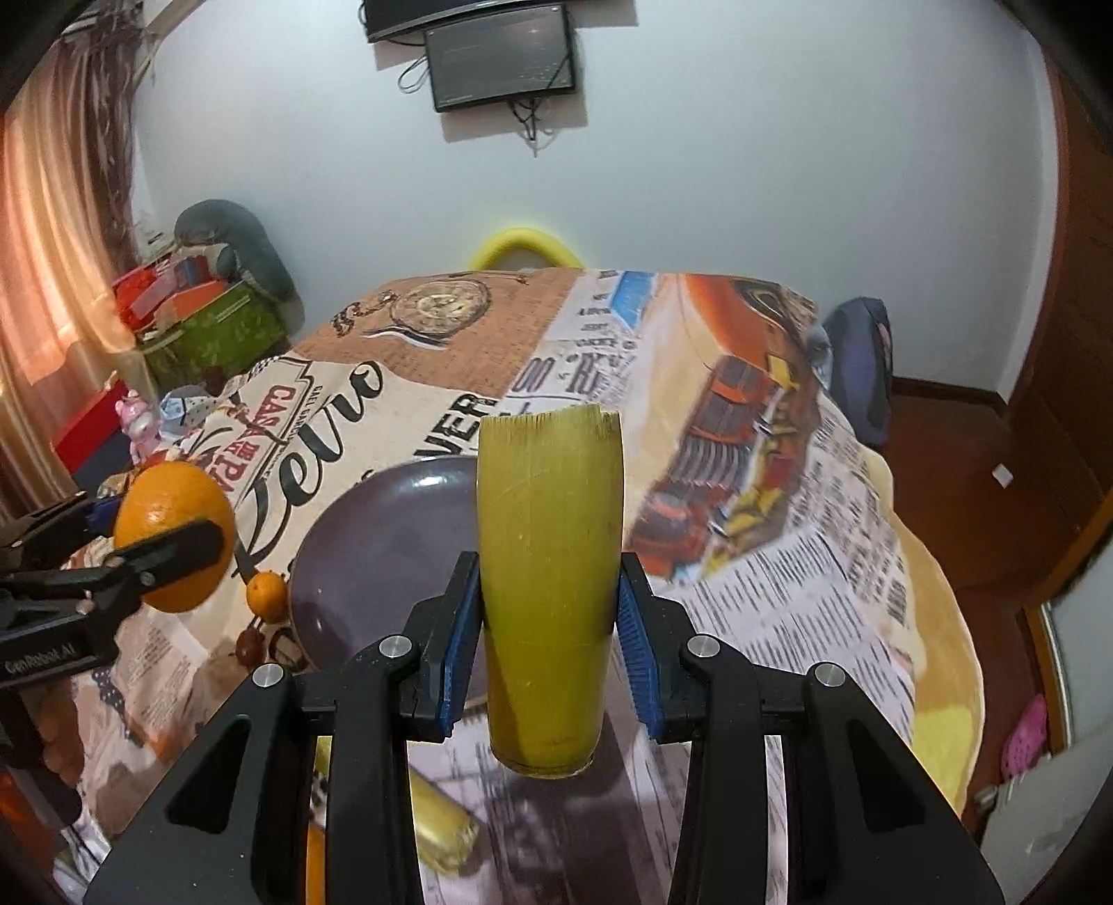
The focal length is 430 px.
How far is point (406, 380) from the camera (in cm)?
44.2
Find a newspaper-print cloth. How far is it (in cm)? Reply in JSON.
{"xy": [755, 520], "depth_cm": 26.4}
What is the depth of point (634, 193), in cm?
103.4
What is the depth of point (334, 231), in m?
1.196
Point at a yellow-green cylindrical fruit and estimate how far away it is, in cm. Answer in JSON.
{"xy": [550, 473], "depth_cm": 9.3}
